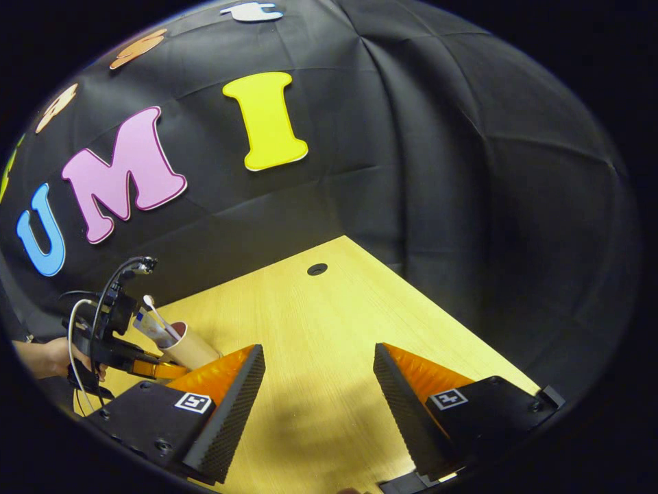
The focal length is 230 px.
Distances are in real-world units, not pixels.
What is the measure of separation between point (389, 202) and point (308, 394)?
0.552m

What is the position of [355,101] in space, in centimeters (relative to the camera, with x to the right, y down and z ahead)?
(8.2, -44.5, 47.0)

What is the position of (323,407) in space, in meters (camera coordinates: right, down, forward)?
(-0.001, 0.228, 0.207)

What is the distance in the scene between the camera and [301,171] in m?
0.538

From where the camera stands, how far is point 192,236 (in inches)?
19.65

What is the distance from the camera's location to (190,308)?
1.646 ft

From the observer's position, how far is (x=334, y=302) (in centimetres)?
41.2

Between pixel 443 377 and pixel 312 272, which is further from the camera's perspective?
pixel 312 272

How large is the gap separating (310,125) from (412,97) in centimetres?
28.6

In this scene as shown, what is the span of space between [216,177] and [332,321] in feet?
1.484

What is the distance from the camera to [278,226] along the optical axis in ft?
1.924

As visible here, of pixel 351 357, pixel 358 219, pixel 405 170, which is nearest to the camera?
pixel 351 357

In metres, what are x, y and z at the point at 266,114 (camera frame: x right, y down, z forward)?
(-0.141, -0.366, 0.431)

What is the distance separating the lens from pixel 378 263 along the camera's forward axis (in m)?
0.503

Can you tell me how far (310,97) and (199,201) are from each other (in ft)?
1.370

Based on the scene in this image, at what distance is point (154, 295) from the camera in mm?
517

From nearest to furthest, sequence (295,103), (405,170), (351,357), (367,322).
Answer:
(351,357)
(367,322)
(295,103)
(405,170)

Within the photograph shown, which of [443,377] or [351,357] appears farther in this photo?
[351,357]

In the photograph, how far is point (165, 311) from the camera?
0.509 meters

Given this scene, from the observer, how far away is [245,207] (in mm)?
527

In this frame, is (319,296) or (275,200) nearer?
(319,296)

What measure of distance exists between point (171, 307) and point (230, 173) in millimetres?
488
